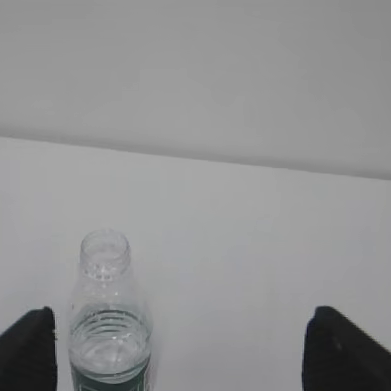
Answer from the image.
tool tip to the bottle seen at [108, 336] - 0.203 meters
